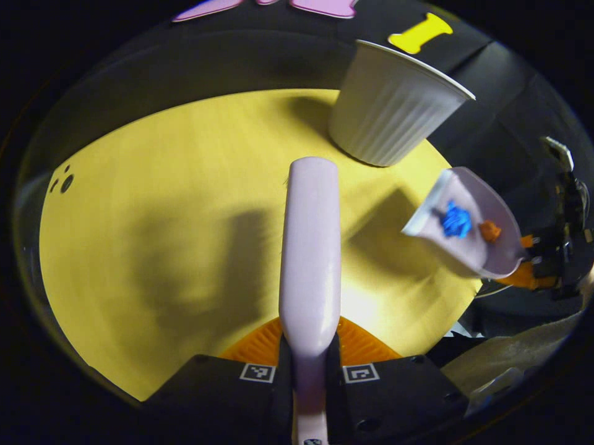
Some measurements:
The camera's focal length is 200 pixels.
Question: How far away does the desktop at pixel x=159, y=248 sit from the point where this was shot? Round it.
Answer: About 21 cm.

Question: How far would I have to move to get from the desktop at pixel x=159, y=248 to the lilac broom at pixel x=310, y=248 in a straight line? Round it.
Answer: About 21 cm.

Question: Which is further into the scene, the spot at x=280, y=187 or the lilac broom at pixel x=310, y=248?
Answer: The spot at x=280, y=187.

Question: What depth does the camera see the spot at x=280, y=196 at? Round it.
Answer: About 27 cm.

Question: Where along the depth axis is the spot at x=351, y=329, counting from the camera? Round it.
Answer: About 10 cm.

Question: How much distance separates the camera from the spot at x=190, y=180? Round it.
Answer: About 25 cm.

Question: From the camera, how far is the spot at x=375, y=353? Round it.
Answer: About 7 cm.

